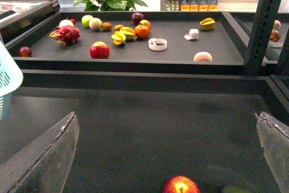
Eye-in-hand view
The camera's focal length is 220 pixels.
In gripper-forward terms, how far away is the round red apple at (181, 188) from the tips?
Around 181 mm forward.
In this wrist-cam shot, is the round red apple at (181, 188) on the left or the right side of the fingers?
Right, no doubt.
